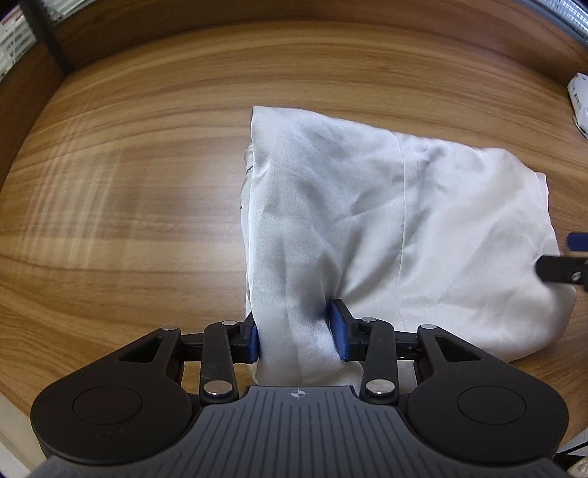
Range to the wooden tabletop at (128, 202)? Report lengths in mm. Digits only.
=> 190
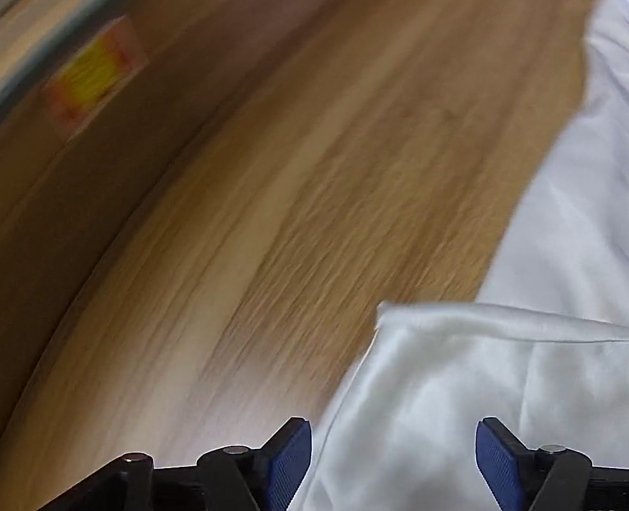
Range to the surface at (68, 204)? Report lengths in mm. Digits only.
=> 243
